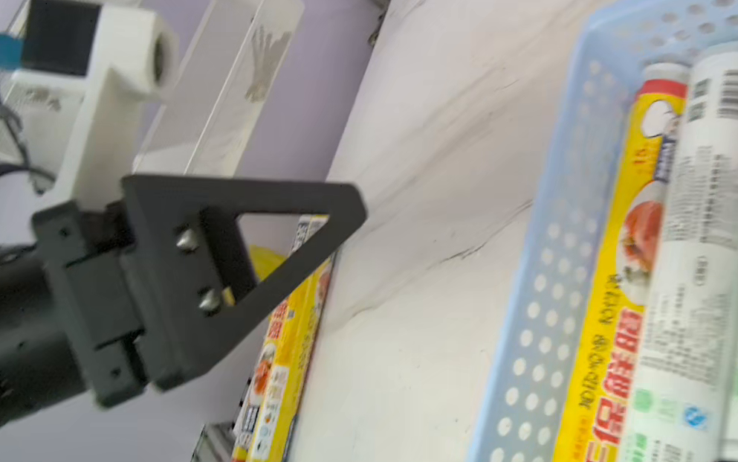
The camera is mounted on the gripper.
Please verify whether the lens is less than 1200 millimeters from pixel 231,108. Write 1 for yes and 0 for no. 1
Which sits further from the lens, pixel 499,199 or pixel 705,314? pixel 499,199
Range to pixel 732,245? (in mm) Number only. 213
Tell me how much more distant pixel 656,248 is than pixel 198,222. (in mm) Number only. 52
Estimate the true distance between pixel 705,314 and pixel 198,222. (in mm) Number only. 223
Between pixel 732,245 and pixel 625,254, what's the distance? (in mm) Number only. 58
